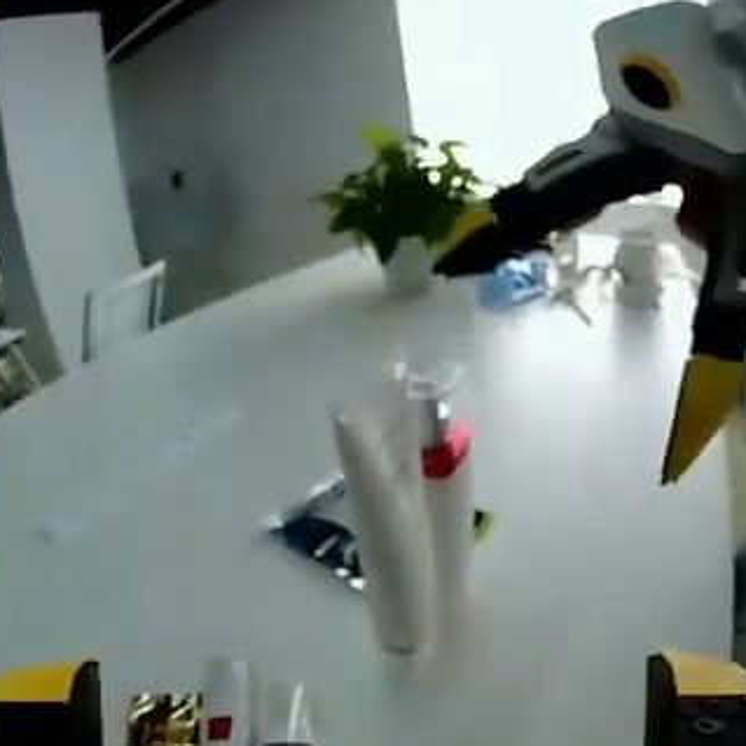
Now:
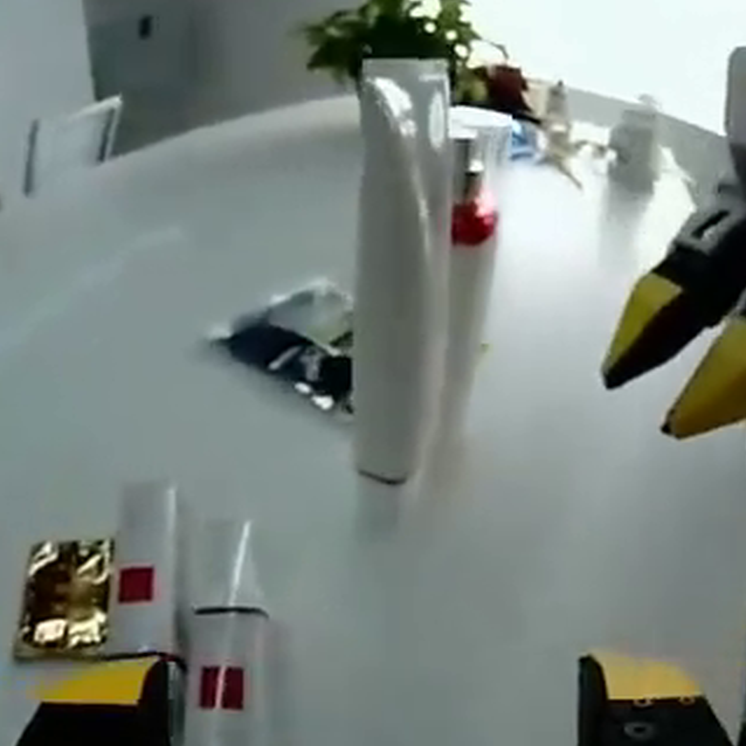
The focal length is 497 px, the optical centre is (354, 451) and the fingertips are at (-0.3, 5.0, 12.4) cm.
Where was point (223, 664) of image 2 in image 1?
out of view
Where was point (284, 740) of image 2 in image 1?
out of view
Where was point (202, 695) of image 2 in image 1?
out of view
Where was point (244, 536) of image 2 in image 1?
[297, 693]
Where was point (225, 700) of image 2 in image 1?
out of view
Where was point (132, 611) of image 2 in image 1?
out of view
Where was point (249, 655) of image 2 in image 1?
out of view
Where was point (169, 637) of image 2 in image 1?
out of view
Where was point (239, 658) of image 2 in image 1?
out of view
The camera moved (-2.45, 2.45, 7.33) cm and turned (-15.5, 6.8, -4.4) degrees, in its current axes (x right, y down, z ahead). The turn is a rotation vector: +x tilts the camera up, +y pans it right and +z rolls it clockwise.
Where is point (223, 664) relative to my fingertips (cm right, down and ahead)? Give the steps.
Match in image 1: out of view, so can't triangulate
Estimated depth ≈ 15.3 cm
Right of the camera ≈ -4.4 cm
Down from the camera ≈ 7.2 cm
From the fingertips = (right, down, depth) - fingertips = (-4.4, 7.2, 15.3) - (-0.3, 5.0, 12.4) = (-4.1, 2.2, 2.9) cm
Would the fingertips close on that exact spot? no
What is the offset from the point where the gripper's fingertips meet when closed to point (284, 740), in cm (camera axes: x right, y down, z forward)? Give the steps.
Match in image 1: out of view, so can't triangulate
Estimated depth ≈ 16.1 cm
Right of the camera ≈ -2.6 cm
Down from the camera ≈ 10.7 cm
From the fingertips = (right, down, depth) - fingertips = (-2.6, 10.7, 16.1) - (-0.3, 5.0, 12.4) = (-2.3, 5.7, 3.7) cm
Would the fingertips close on that exact spot? no
